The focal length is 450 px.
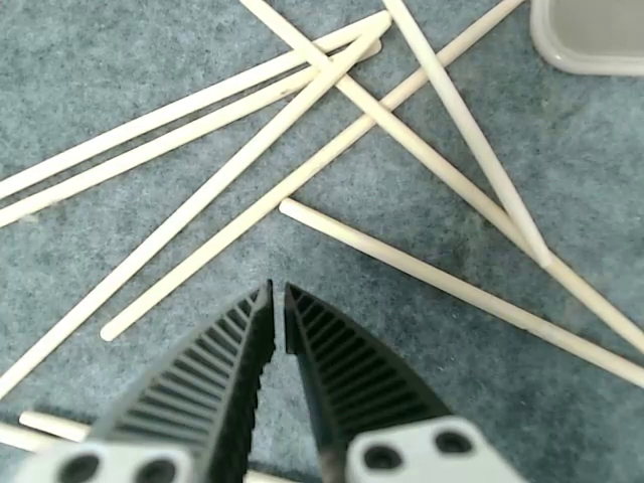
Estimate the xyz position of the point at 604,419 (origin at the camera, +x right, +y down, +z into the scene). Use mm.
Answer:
(93, 58, 149)

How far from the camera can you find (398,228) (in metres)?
0.159

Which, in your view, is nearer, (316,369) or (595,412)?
(316,369)

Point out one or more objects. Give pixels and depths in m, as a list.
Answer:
- basket (594, 41): 0.160 m

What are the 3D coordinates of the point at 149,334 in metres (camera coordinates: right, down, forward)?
(-0.060, 0.032, 0.161)

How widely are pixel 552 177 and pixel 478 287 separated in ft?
0.151

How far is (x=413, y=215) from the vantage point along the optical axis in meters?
0.159

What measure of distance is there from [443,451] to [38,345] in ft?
0.487

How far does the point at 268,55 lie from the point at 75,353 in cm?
12.7

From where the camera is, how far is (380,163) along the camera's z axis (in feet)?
0.529

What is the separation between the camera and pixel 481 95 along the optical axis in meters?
0.162

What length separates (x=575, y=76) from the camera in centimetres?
16.1

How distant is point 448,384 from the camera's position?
0.502ft

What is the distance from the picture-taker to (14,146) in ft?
0.558

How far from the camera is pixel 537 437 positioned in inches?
5.89

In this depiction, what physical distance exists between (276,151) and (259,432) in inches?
3.85

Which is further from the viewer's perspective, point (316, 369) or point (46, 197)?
point (46, 197)
